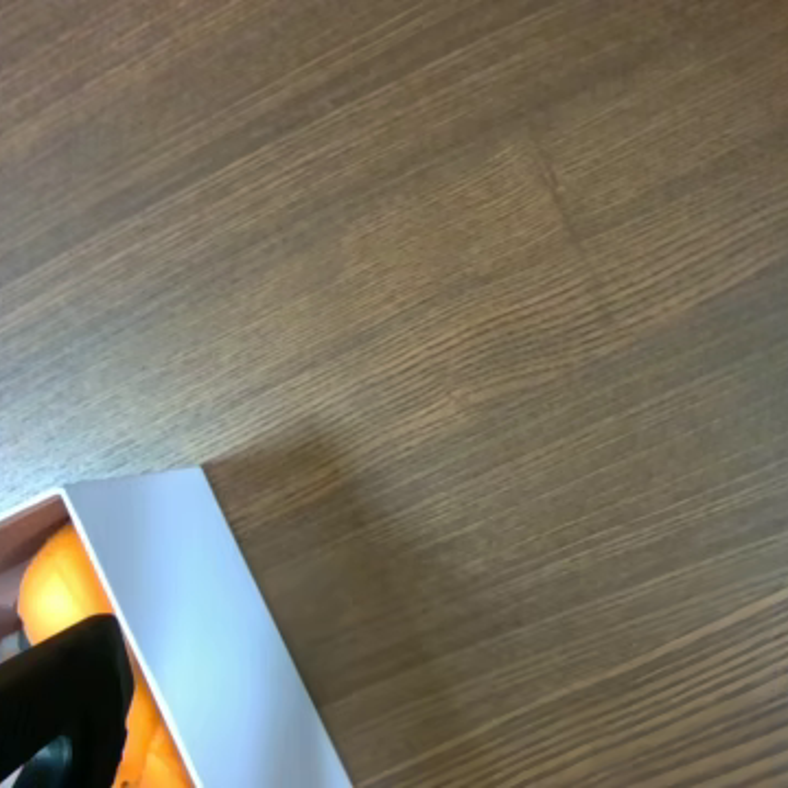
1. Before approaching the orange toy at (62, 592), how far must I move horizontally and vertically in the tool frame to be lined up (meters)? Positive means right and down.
[-0.153, 0.100]
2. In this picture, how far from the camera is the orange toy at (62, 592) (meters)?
0.254
